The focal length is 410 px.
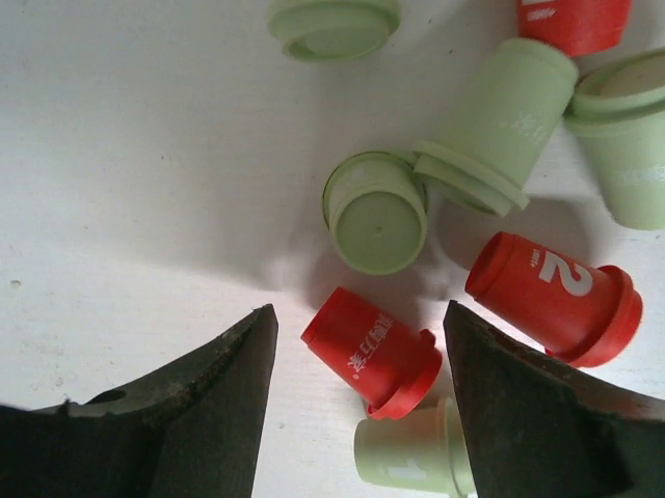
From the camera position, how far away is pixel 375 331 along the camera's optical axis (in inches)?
5.22

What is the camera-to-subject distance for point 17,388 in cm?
19.8

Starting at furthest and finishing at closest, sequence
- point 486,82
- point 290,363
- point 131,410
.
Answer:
point 290,363 > point 486,82 > point 131,410

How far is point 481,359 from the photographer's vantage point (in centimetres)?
10.5

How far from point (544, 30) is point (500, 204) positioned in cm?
4.4

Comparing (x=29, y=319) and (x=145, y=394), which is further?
(x=29, y=319)

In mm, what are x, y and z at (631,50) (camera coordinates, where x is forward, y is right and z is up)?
(117, 87, 58)

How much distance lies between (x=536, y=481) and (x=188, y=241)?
13.3 centimetres

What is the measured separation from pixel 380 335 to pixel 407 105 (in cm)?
7.5

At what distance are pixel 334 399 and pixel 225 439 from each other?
8.7 cm

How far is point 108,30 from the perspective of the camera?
0.134 metres

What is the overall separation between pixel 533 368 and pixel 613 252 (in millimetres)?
85

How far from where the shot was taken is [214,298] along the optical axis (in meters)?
0.164

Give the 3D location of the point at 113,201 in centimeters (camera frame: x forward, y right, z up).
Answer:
(15.5, -8.4, 1.9)

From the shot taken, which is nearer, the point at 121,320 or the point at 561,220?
the point at 561,220

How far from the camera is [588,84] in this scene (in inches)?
4.32

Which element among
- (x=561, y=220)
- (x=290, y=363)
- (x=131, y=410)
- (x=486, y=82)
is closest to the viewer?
(x=131, y=410)

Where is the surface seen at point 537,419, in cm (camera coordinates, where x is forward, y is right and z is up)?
(7.5, 3.8, -3.1)

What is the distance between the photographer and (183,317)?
0.557 ft

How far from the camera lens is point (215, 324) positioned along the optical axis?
169 millimetres

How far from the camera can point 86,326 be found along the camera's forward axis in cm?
17.8
